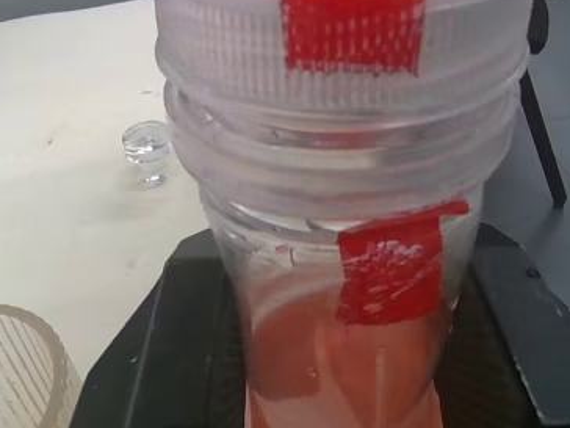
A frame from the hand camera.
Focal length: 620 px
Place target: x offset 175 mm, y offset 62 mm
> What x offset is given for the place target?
The x offset for the place target is 175 mm.
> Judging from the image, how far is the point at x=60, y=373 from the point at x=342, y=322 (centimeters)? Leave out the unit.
11.5
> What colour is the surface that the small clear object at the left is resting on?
White
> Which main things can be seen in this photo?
Taped clear container, dark gripper parts, small clear object, ribbed translucent container, pale surface
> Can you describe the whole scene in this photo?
A clear plastic container with a ridged lid and red tape fills the middle of the view, close to the camera, with dark gripper parts on either side of it. Behind it is a pale, whitish surface with a small clear object on it. Part of a ribbed, translucent container shows at the lower left.
